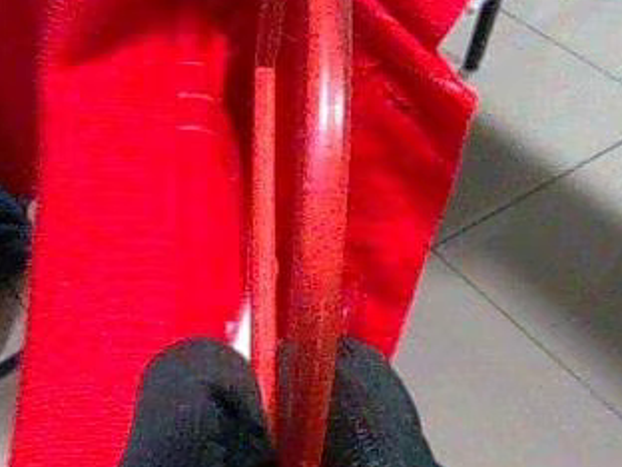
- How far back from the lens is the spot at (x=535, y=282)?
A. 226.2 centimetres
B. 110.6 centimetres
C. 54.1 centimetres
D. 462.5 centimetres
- B
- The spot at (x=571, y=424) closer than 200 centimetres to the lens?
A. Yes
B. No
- A
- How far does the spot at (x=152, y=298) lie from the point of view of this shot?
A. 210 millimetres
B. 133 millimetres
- B
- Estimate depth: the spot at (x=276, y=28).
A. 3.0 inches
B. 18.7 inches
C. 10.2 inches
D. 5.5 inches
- D
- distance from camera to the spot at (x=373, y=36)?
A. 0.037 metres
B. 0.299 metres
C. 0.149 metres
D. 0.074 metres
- C
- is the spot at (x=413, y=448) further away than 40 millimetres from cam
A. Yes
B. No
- A
